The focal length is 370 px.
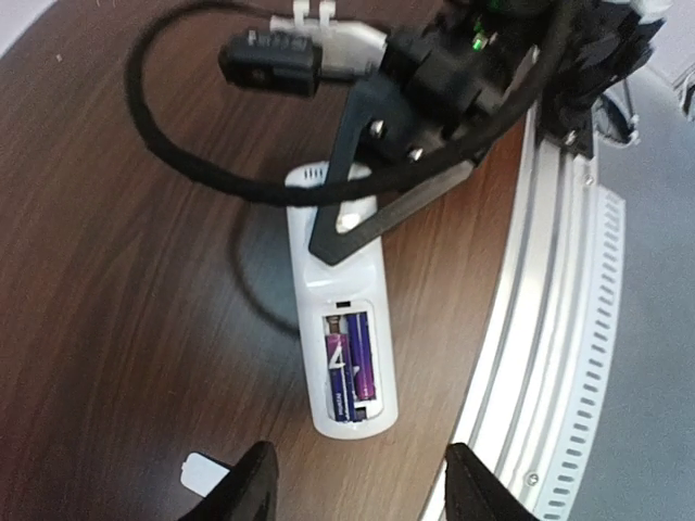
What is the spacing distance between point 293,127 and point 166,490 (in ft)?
0.974

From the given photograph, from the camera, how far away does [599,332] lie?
26.3 cm

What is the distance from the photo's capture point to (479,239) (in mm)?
276

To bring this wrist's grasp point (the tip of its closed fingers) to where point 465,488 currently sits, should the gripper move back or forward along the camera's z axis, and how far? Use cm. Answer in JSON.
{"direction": "back", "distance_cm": 2.0}

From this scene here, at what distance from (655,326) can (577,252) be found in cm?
11.9

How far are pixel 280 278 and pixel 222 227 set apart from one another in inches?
2.35

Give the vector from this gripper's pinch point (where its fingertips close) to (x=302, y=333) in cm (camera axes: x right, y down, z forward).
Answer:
(-2.7, -2.3, 8.1)

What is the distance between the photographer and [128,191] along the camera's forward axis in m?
0.256

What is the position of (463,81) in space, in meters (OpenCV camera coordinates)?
(0.043, -0.077, 0.131)

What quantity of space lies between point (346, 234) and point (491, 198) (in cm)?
17.8

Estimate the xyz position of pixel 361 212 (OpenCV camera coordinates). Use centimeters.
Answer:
(0.2, -2.8, 16.8)

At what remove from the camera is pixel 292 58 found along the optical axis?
15.5cm

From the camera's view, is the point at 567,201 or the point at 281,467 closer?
the point at 281,467

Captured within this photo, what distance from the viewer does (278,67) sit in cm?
15.8

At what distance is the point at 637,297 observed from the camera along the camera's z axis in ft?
0.907

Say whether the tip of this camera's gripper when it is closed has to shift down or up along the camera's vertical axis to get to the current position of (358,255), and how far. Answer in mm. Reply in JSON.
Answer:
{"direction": "up", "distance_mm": 60}

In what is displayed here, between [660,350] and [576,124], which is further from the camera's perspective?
[576,124]

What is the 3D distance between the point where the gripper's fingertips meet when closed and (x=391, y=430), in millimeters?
150

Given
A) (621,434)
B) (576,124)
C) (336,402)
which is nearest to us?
(336,402)

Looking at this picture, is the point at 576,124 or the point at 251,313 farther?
the point at 576,124

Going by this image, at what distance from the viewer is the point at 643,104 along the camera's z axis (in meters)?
0.360

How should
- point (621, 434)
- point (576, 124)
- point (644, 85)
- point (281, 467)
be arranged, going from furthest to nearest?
point (644, 85), point (576, 124), point (621, 434), point (281, 467)

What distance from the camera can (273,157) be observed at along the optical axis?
27.6cm

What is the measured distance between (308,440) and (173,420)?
95 mm

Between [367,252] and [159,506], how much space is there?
0.230 m

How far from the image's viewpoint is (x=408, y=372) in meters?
0.243

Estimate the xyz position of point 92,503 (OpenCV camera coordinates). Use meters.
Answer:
(-0.200, 0.175, 0.189)
